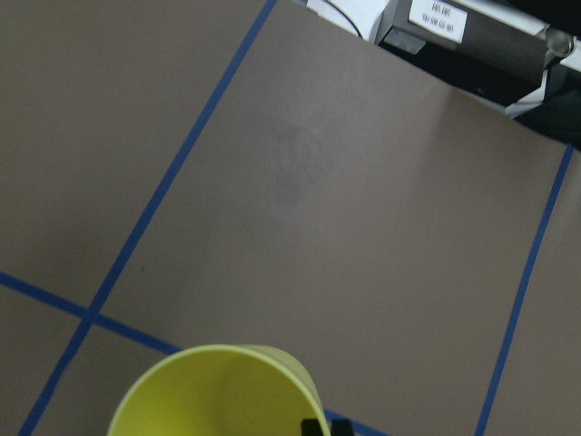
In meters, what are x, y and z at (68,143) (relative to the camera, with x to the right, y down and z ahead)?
(-0.211, -0.070, 0.397)

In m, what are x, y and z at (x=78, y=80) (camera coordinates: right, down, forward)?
(-0.207, -0.133, 0.408)

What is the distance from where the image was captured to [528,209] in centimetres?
49.6

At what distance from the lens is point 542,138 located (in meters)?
0.519

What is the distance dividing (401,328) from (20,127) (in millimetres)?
422

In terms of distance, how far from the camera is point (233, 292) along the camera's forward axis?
1.334 feet

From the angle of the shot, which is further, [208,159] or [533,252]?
[533,252]

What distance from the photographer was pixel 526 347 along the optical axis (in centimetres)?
46.5

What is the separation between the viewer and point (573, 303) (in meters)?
0.487

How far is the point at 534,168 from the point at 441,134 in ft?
0.417

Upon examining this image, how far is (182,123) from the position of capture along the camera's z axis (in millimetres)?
424

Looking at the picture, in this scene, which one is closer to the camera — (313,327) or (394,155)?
(313,327)

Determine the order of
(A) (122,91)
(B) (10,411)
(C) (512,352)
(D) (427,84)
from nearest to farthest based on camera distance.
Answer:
(B) (10,411)
(A) (122,91)
(C) (512,352)
(D) (427,84)

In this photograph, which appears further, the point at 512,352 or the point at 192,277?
the point at 512,352

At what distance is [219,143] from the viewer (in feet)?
1.406

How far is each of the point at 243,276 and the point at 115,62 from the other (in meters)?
0.250

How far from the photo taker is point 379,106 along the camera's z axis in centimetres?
47.6

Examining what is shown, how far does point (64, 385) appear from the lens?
36.3 cm

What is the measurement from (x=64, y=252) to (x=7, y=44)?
20.9 cm

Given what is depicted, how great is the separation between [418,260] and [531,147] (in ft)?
0.699

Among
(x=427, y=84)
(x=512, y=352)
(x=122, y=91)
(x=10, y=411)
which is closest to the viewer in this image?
(x=10, y=411)

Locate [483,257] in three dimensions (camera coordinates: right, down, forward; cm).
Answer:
(21.7, 4.6, 47.2)

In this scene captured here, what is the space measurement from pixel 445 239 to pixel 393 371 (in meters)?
0.154
